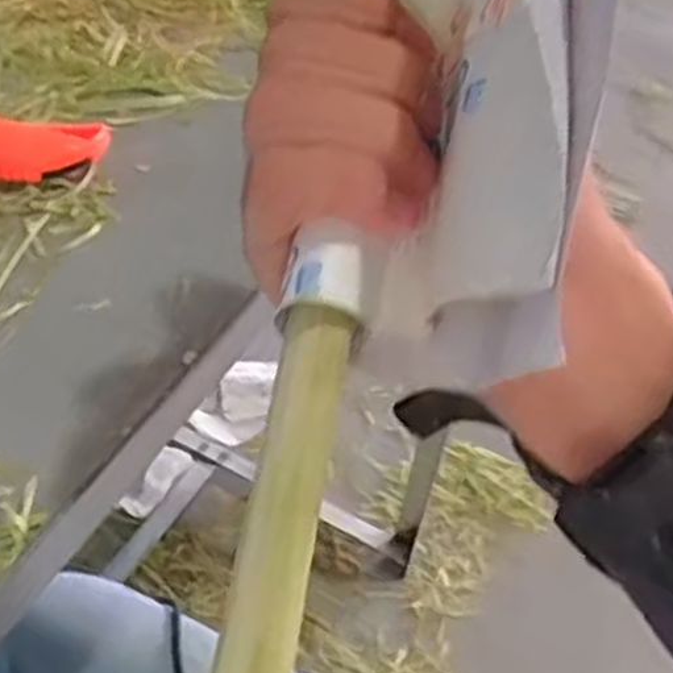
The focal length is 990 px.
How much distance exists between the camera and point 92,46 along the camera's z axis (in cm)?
49.2

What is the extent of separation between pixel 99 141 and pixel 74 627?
1.031ft

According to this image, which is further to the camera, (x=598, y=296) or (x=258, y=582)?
(x=598, y=296)

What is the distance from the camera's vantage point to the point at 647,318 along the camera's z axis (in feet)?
0.88

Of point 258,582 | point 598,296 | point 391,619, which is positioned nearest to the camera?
point 258,582

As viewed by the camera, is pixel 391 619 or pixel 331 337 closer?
pixel 331 337

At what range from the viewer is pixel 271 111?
237 millimetres

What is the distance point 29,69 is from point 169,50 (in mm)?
72

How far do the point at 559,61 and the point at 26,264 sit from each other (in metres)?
0.24

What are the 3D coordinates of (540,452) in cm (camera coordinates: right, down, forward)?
(5.3, 3.0, 27.5)

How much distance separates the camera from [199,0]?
0.53 meters

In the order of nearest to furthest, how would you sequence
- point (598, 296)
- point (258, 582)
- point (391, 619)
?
point (258, 582) < point (598, 296) < point (391, 619)

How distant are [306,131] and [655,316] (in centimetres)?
10.4

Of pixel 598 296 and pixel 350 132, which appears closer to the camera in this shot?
pixel 350 132

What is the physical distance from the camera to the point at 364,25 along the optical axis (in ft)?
0.80

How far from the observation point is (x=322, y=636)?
1158 millimetres

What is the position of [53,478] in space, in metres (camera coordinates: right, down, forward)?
(-0.091, 0.046, 0.312)

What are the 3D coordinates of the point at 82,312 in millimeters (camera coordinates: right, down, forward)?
(-96, -9, 364)

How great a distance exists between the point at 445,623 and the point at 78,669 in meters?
0.69

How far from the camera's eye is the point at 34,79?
466 mm

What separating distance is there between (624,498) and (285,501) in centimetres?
8.5

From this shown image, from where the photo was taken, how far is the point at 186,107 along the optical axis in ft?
1.51

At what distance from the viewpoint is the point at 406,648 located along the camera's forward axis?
118.3 centimetres
